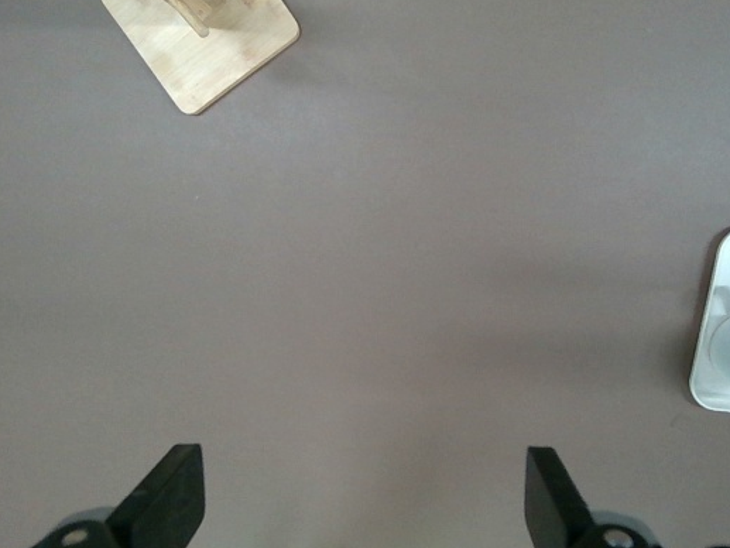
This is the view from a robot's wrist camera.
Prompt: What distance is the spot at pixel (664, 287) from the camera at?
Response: 62 centimetres

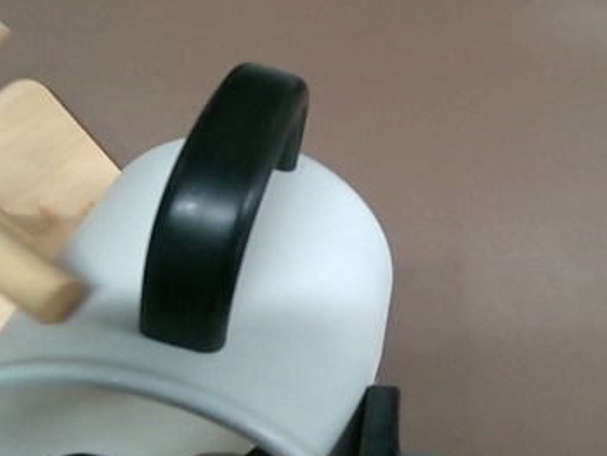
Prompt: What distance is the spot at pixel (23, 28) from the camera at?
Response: 47 centimetres

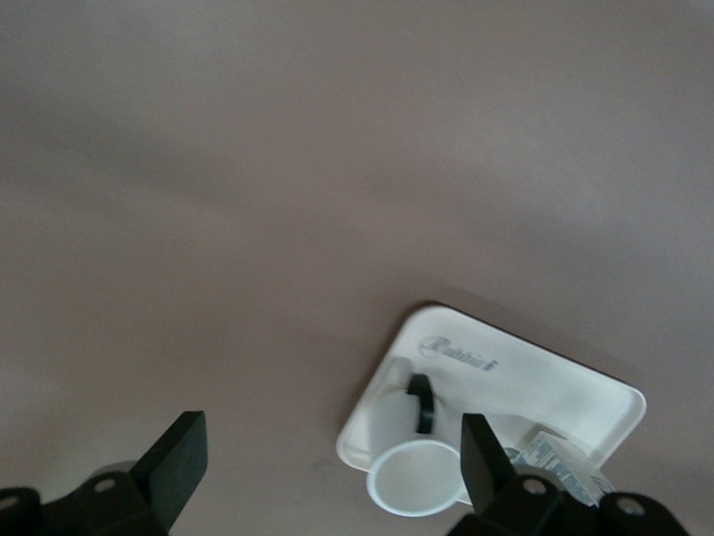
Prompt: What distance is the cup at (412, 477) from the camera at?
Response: 44 centimetres

